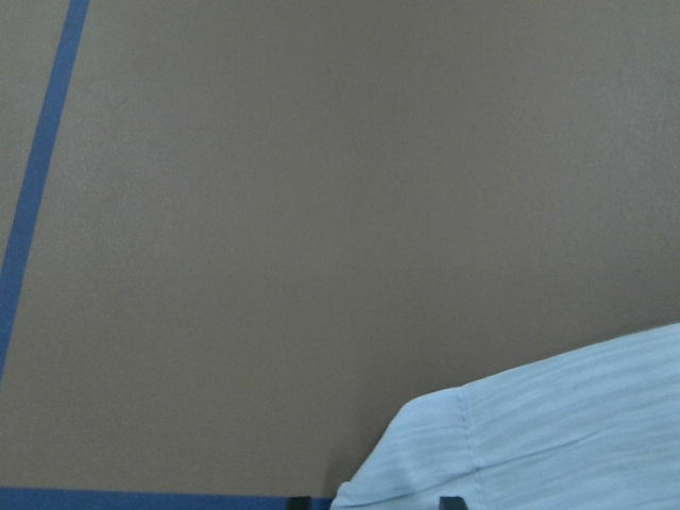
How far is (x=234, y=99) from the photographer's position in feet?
0.706

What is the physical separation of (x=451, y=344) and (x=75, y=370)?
136 mm

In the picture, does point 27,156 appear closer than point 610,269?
No

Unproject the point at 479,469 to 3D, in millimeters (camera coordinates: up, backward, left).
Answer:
(-67, -157, -44)

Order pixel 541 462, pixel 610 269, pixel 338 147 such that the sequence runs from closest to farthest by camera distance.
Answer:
pixel 541 462 → pixel 610 269 → pixel 338 147

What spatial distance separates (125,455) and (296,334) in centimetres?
7.1

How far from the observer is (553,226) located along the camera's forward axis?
0.185 m

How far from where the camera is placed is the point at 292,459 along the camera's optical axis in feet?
0.543

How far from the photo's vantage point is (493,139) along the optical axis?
0.199 meters

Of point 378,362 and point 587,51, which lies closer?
point 378,362

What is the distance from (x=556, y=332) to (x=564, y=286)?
0.68 inches

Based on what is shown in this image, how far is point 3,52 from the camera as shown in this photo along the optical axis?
234 mm

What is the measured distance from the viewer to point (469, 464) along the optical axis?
15.7 cm

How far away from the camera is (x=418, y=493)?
0.154m

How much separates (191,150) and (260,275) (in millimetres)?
65

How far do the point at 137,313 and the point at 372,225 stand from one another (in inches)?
3.74

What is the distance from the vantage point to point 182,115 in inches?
8.43

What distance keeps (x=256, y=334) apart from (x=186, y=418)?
0.037 metres

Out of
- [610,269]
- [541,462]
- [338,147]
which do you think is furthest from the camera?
[338,147]

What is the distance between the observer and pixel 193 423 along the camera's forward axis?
171mm

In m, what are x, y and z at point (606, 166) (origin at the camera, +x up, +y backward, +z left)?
(0.036, -0.192, -0.103)

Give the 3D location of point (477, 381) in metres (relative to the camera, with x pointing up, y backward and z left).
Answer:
(-0.042, -0.166, -0.046)
